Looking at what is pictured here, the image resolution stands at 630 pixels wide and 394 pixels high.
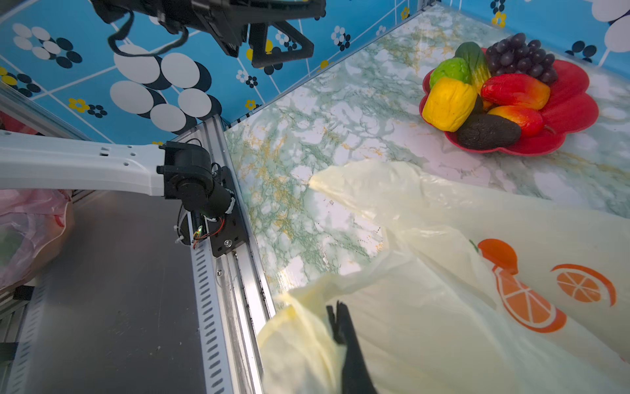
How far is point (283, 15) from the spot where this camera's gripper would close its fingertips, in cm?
23.8

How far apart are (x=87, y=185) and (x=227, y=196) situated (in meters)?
0.192

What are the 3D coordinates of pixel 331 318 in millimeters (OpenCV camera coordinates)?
(0, 45, 82)

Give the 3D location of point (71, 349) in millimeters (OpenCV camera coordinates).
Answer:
(-476, 269, 401)

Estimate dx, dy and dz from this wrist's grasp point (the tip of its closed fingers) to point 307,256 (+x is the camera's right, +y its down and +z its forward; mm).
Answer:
(-42, 55, 285)

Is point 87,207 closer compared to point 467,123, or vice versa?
point 467,123

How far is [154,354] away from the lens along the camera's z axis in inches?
14.26

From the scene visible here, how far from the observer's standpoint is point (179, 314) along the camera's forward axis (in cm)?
38.4

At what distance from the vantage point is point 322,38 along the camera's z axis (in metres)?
0.636

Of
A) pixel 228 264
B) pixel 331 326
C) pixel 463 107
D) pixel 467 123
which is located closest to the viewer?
pixel 331 326

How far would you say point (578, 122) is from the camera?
33.1cm

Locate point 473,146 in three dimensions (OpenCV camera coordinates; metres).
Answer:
(0.231, -0.068, 0.363)

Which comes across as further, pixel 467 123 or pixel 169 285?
pixel 169 285

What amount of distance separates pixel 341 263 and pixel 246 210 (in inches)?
9.01

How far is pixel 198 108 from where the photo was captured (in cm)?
61.0

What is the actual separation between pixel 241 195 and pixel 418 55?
1.746 feet

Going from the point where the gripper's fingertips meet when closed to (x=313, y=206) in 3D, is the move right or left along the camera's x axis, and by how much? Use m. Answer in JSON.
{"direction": "left", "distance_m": 0.035}

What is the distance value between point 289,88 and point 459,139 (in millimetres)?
520

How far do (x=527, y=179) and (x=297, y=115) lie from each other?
478 millimetres

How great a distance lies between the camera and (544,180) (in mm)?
346

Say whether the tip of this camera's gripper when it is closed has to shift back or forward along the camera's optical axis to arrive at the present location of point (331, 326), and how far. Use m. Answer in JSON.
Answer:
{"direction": "back", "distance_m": 0.017}

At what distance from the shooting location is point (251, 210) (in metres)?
0.453

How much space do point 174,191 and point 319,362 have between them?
0.365m

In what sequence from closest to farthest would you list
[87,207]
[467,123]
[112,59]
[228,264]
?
[467,123]
[228,264]
[112,59]
[87,207]

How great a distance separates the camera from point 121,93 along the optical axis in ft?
1.688

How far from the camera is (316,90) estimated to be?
23.08 inches

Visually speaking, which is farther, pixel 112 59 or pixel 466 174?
pixel 112 59
